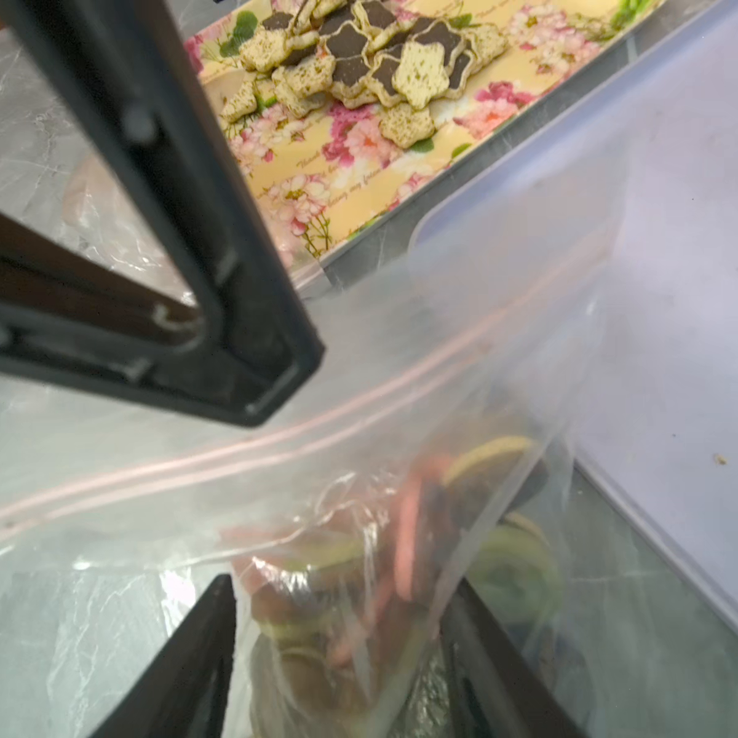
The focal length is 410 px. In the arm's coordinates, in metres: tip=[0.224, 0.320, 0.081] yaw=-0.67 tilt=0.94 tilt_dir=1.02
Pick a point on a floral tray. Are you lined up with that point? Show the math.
Floral tray: pixel (328, 175)
Going straight down, the gripper lands at: (368, 591)
Error right in the image: about -0.018 m
Error up in the image: about 0.198 m
Image right, in the arm's axes = (cos(yaw), sin(yaw)) = (cos(-0.67), sin(-0.67)) = (0.784, -0.621)
Image up, in the arm's axes = (-sin(yaw), cos(yaw)) = (0.621, 0.784)
Move = error right * image right + error up * image up = -0.018 * (0.784, -0.621) + 0.198 * (0.621, 0.784) = (0.109, 0.166) m
Goal = tip + move = (0.224, 0.320) + (0.109, 0.166) = (0.333, 0.486) m
Length of the move = sqrt(0.109^2 + 0.166^2) = 0.199 m
Lined up (within 0.02 m)? 0.199 >= 0.02, so no
